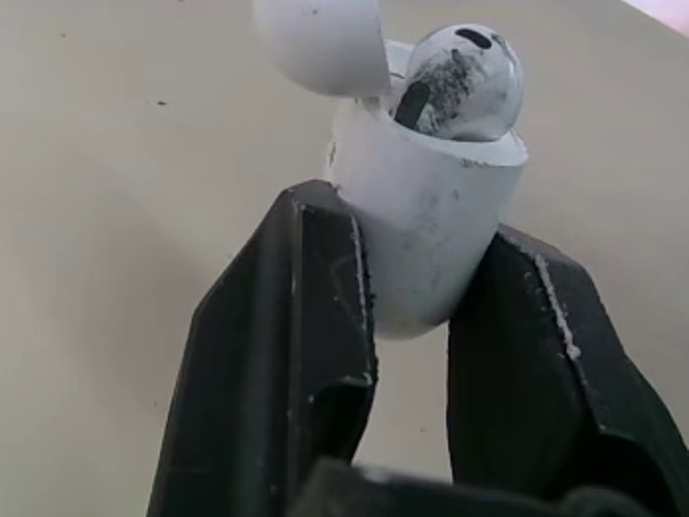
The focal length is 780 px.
Of the two, the surface at (14, 208) and the surface at (87, 431), the one nearest the camera is the surface at (87, 431).
The surface at (535, 322) sits 7 cm from the camera.
The camera sees the surface at (490, 245) at a depth of 9 cm.
In this image, the depth of the surface at (200, 208) is roughly 21 cm.
In the comparison between the surface at (2, 267) and the surface at (56, 141), the closer to the camera is the surface at (2, 267).
The Euclidean distance from the surface at (490, 245) to the surface at (87, 431) measures 9 cm.
The distance separating the surface at (2, 267) and the surface at (200, 208) is roughly 5 cm.
